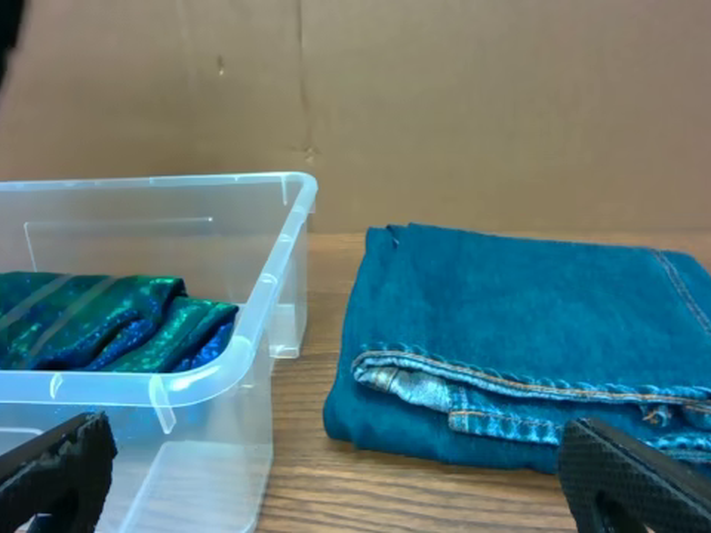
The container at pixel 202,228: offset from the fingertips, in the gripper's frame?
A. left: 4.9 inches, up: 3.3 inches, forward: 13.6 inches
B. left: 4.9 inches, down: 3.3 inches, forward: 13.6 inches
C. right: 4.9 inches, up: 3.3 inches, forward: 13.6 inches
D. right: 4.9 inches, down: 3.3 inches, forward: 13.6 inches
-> B
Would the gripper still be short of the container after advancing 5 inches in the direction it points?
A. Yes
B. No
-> A
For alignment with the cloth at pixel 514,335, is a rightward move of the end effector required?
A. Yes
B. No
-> A
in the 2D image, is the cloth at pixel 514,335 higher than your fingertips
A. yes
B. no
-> A
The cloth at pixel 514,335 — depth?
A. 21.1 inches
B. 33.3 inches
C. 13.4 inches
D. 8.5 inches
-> C
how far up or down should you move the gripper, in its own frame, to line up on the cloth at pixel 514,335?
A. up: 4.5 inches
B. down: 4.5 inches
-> B
